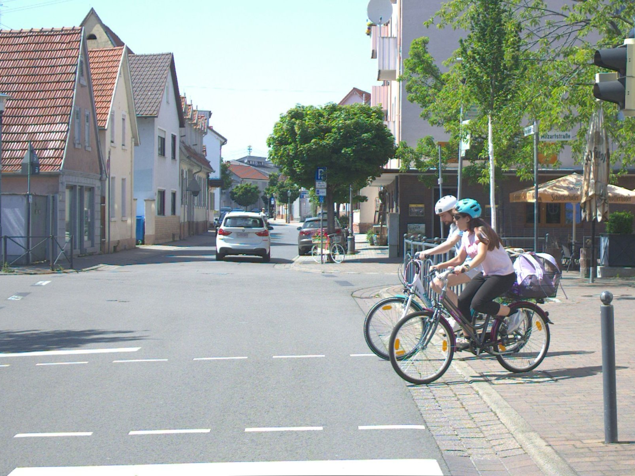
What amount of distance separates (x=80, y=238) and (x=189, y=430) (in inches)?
1408

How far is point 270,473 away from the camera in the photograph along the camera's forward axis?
302 inches

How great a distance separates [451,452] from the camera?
8.23 meters

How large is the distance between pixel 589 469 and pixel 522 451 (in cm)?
88

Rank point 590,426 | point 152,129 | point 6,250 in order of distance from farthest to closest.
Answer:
point 152,129 → point 6,250 → point 590,426

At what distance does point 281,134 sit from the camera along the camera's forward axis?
43398 millimetres

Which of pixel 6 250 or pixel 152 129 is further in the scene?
pixel 152 129

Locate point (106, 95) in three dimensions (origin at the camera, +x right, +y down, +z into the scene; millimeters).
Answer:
(-7296, -4926, 47196)

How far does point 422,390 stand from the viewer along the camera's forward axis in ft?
35.7

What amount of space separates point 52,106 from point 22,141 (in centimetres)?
154

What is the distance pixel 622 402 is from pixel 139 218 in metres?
46.0

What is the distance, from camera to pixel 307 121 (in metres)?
42.4

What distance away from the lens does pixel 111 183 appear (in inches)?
1938

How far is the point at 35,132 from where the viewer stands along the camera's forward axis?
143 ft

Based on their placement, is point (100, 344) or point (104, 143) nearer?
point (100, 344)

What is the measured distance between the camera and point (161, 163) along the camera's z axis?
204 feet

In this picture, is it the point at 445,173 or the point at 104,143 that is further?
the point at 104,143

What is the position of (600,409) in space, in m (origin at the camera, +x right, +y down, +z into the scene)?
(1.98, 1.20, 9.50)

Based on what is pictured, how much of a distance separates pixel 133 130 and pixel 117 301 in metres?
29.9

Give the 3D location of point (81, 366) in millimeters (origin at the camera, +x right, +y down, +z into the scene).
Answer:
(-2223, 1201, 12843)

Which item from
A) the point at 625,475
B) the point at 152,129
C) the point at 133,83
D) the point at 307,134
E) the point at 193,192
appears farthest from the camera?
the point at 193,192

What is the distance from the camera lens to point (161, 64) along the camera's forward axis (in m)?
65.5

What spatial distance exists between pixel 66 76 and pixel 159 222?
17.5 meters
